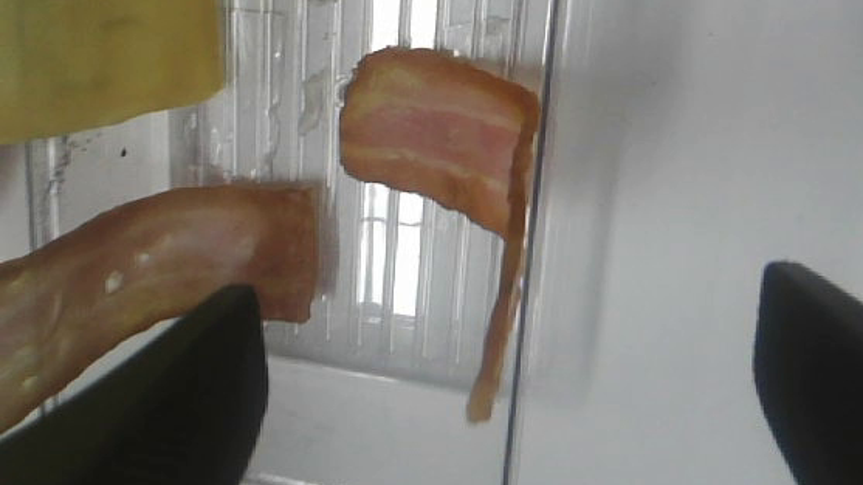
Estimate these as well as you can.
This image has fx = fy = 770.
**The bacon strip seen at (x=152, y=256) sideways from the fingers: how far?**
Left by 10.1 centimeters.

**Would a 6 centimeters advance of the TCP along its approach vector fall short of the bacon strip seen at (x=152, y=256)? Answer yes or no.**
Yes.

